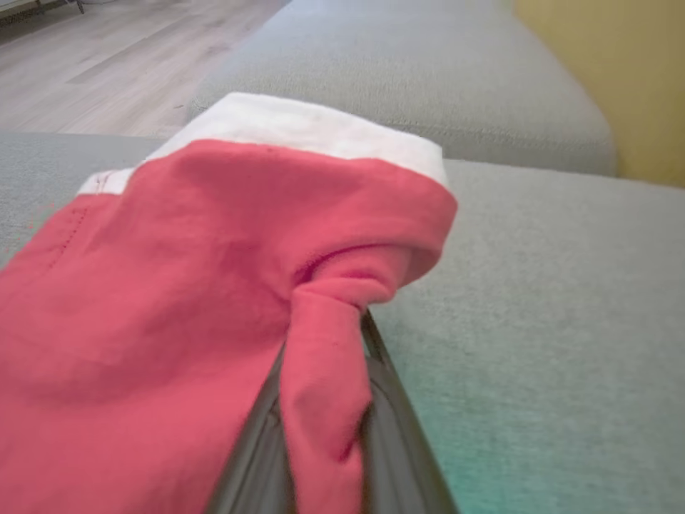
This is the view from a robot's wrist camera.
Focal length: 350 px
Q: In this picture, how far from the camera is point (342, 272) (mm)? Tell me briefly.
A: Close to 87 millimetres.
Q: Range to point (95, 50) (mm)? Tell me briefly.
A: 1681 millimetres.
Q: Give the 3D distance separating point (342, 272) and point (561, 283). I need it in mm. Tell me briefly.
A: The distance is about 148 millimetres.
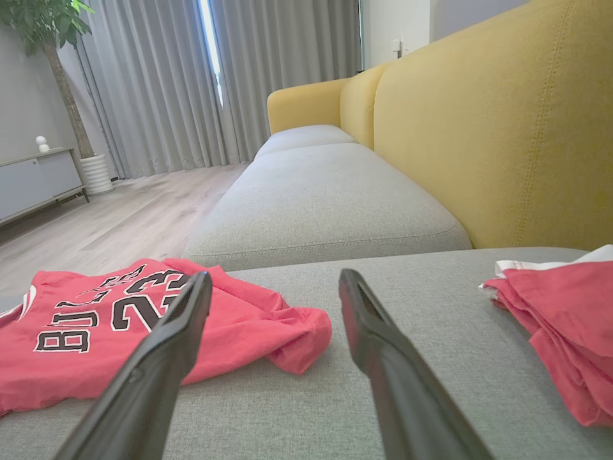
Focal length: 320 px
Q: In this picture, how far from the camera is point (599, 404) (mm)? Tell me briefly.
A: Close to 169 millimetres.
Q: Range to point (254, 204) (mm)? Tell me briefly.
A: 726 millimetres.
Q: Give the 3D distance separating point (599, 404) and point (204, 168). I need it in mm. Tell me briefly.
A: The distance is about 3634 millimetres.
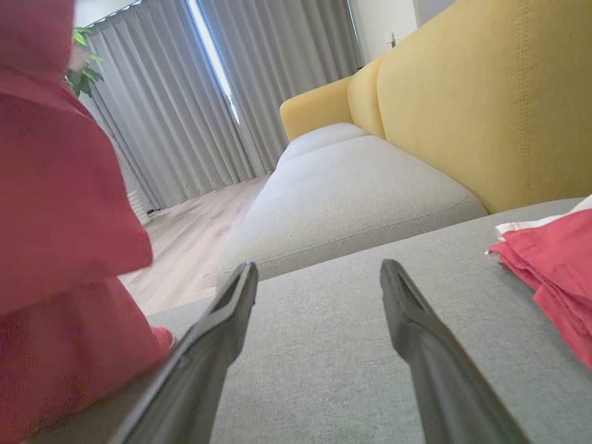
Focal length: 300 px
Q: In this picture, how far from the camera is point (229, 168) (mm)? Tell me briefly.
A: Close to 3721 millimetres.
Q: Range to point (332, 393) (mm)? Tell me briefly.
A: 207 millimetres.
Q: Give the 3D distance separating point (452, 353) and point (229, 168). I need it in mm. Tell me briefly.
A: The distance is about 3803 millimetres.
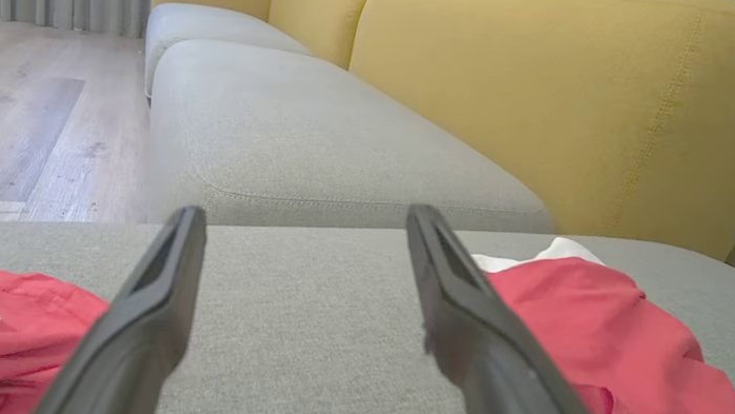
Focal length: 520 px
Q: In this picture, how far from the camera is point (562, 70) (mm)? Tell me briefly.
A: Close to 877 millimetres.
Q: Range to point (652, 314) (mm)? Tell me briefly.
A: 346 millimetres.
Q: Give the 3D distance separating point (67, 72) and point (675, 112). I need it in mm. Tell me briefly.
A: The distance is about 2226 millimetres.
